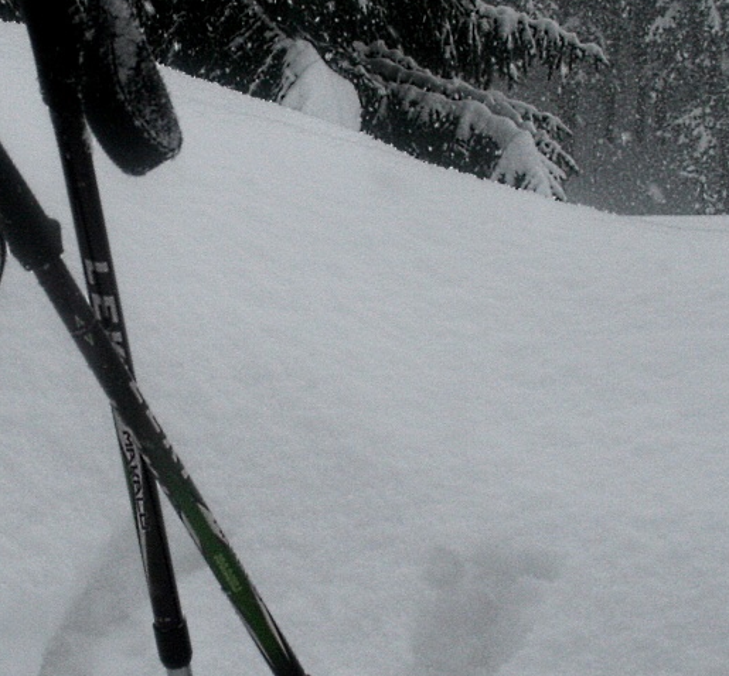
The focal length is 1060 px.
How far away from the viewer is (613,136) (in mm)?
22901

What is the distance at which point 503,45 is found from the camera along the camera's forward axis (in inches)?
357

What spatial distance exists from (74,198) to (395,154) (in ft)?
6.19

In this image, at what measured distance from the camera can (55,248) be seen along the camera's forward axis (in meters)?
1.33

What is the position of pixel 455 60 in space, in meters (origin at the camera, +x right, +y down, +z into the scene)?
(0.77, -2.36, 8.89)

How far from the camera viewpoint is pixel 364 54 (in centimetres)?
841

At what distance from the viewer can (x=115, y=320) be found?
55.9 inches

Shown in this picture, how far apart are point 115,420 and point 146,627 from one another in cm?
63

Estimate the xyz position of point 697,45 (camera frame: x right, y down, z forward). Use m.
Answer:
(6.30, -5.54, 19.57)

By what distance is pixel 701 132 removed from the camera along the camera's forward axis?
64.2ft

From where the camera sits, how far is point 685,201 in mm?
25355

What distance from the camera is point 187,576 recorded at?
1.97 m

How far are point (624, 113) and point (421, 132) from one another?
18.2 meters

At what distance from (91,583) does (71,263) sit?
2.80ft

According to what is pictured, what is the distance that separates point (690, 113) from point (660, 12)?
7.10 ft

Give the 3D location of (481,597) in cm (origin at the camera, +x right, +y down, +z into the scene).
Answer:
(21, 46, 189)

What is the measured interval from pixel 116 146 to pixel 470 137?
7.21 meters

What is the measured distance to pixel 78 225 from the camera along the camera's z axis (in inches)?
53.6
